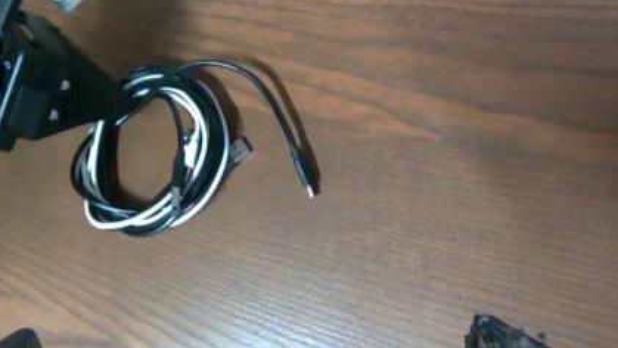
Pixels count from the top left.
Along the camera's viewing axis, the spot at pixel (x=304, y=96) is 0.315m out.
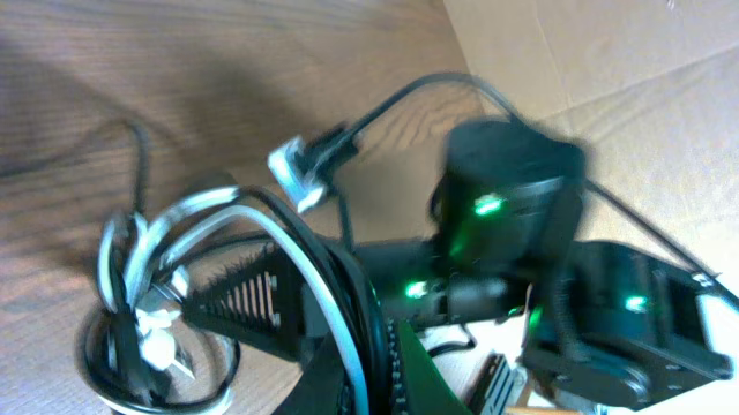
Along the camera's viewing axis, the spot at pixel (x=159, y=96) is 0.324m out.
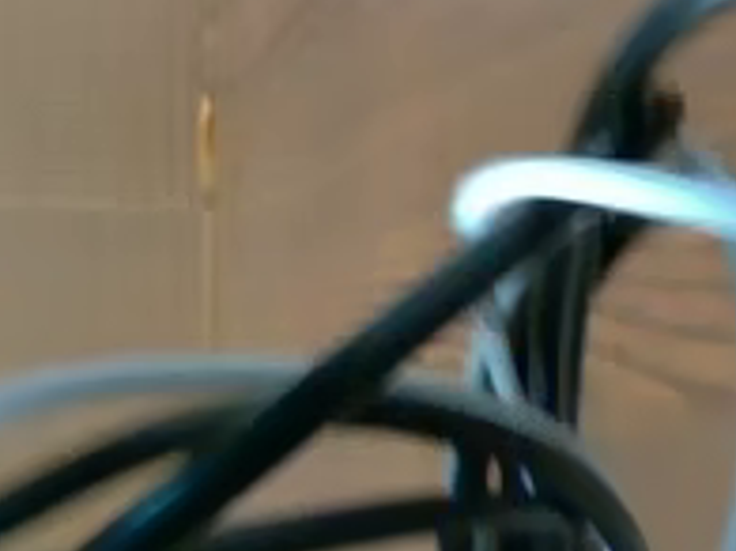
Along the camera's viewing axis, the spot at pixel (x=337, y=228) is 0.700m out.
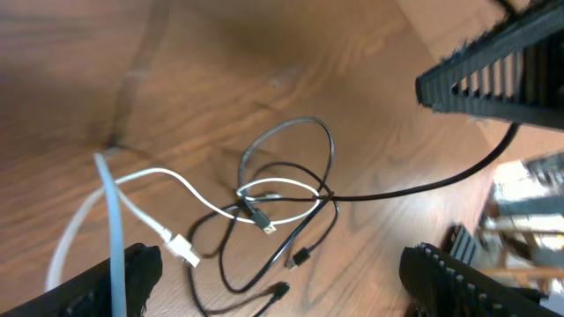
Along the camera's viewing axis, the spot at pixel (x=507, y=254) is 1.742m out.
